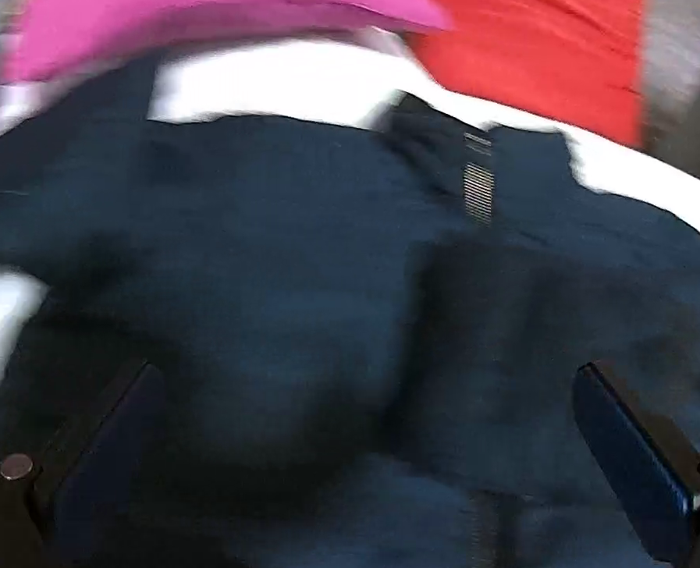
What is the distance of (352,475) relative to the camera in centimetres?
19.3

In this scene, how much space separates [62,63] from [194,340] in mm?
251

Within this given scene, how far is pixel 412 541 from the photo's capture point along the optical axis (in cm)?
17.9

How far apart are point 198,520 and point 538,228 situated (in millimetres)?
276

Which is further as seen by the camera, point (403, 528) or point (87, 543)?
point (403, 528)

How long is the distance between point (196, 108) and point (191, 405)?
0.312m

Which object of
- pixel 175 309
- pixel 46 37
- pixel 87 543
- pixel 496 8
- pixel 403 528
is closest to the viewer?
pixel 87 543

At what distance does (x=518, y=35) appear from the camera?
615 millimetres

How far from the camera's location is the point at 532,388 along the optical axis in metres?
0.216

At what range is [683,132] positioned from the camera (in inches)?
33.49

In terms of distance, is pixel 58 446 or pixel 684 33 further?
pixel 684 33

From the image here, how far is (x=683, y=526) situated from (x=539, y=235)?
0.273 meters

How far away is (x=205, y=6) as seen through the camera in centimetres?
33.0

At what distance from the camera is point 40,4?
0.885ft

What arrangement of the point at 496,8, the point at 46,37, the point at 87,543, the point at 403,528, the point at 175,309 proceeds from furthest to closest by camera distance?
1. the point at 496,8
2. the point at 46,37
3. the point at 175,309
4. the point at 403,528
5. the point at 87,543

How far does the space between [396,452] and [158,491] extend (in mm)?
102

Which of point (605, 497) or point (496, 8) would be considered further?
point (496, 8)

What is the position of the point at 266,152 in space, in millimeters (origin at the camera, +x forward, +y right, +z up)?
(319, -58, 90)

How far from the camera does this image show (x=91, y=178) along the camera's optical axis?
0.213 meters

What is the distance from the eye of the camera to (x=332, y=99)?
0.437m

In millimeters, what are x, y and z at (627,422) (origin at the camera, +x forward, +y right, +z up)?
(82, 55, -29)

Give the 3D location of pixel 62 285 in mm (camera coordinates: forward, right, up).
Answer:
(217, -148, -5)

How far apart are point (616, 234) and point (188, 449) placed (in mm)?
325
